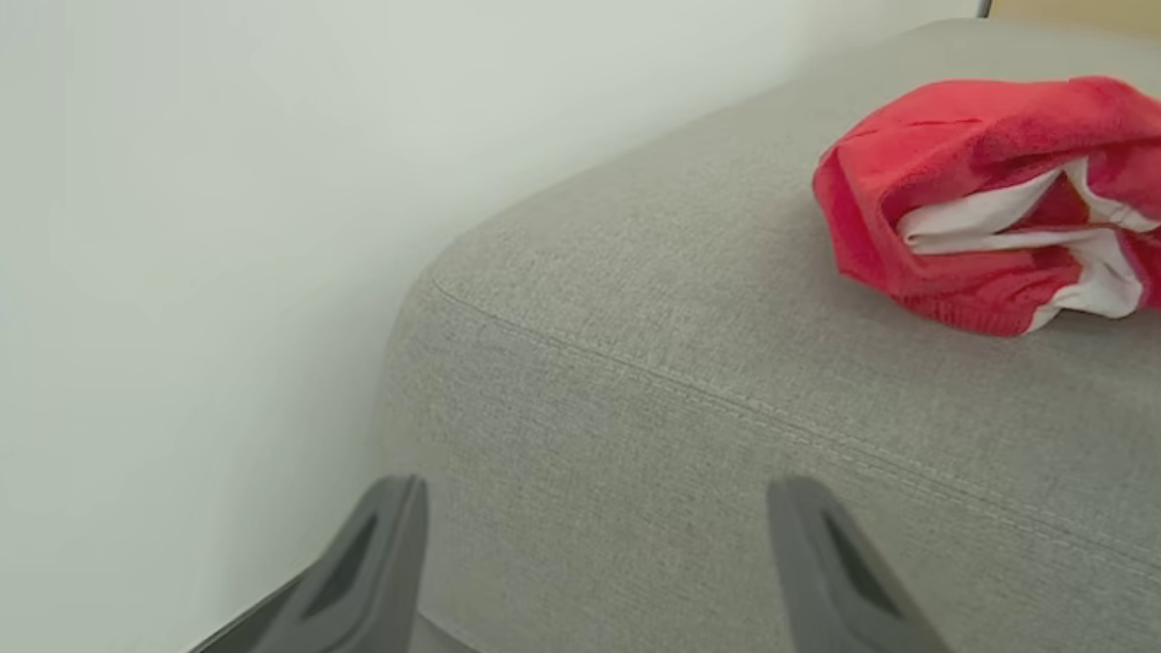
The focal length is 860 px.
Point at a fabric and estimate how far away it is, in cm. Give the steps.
Location: (1006, 193)
Opposite edges: (1037, 82), (1040, 327)
Apparent size = sqrt((1040 - 1037)^2 + (327 - 82)^2) = 245 px
Real size ≈ 9.9 cm
Depth = focal length * real size / apparent size = 860 * 9.9 / 245 = 34.8 cm
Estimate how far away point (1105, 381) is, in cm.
34.5
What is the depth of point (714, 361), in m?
0.38
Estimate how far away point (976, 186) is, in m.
0.33
